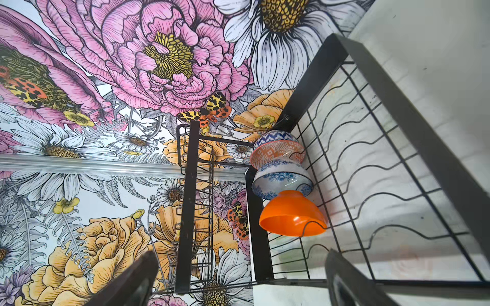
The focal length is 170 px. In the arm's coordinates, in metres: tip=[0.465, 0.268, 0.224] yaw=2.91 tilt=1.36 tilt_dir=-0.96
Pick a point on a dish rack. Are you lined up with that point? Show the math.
Dish rack: pixel (395, 190)
Going straight down, the gripper lands at: (461, 242)
Error right in the image ≈ -0.041 m
Error up in the image ≈ 0.044 m
Image right, in the arm's axes = (cos(yaw), sin(yaw)) = (cos(2.91), sin(2.91)) = (-0.973, 0.230)
Image up, in the arm's axes = (-sin(yaw), cos(yaw)) = (-0.230, -0.973)
Move = error right × image right + error up × image up = -0.041 × (-0.973, 0.230) + 0.044 × (-0.230, -0.973) = (0.030, -0.052) m
Goal = tip + move = (0.465, 0.268) + (0.030, -0.052) = (0.495, 0.216) m
Distance to move = √(0.030² + (-0.052)²) = 0.060 m
Lined up (within 0.02 m)? 0.060 ≥ 0.02, so no
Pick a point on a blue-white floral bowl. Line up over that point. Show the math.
Blue-white floral bowl: pixel (281, 175)
Going straight down, the gripper lands at: (461, 242)
Error right in the image ≈ -0.172 m
Error up in the image ≈ 0.076 m
Image right, in the arm's axes = (cos(yaw), sin(yaw)) = (cos(2.91), sin(2.91)) = (-0.973, 0.230)
Image up, in the arm's axes = (-sin(yaw), cos(yaw)) = (-0.230, -0.973)
Move = error right × image right + error up × image up = -0.172 × (-0.973, 0.230) + 0.076 × (-0.230, -0.973) = (0.150, -0.114) m
Goal = tip + move = (0.465, 0.268) + (0.150, -0.114) = (0.615, 0.154) m
Distance to move = √(0.150² + (-0.114)²) = 0.188 m
Lined up already (within 0.02 m)? 0.188 ≥ 0.02, so no
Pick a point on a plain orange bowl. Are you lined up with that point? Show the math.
Plain orange bowl: pixel (290, 213)
Going straight down, the gripper lands at: (461, 242)
Error right in the image ≈ -0.148 m
Error up in the image ≈ 0.017 m
Image right, in the arm's axes = (cos(yaw), sin(yaw)) = (cos(2.91), sin(2.91)) = (-0.973, 0.230)
Image up, in the arm's axes = (-sin(yaw), cos(yaw)) = (-0.230, -0.973)
Move = error right × image right + error up × image up = -0.148 × (-0.973, 0.230) + 0.017 × (-0.230, -0.973) = (0.140, -0.051) m
Goal = tip + move = (0.465, 0.268) + (0.140, -0.051) = (0.605, 0.217) m
Distance to move = √(0.140² + (-0.051)²) = 0.149 m
Lined up (within 0.02 m)? 0.149 ≥ 0.02, so no
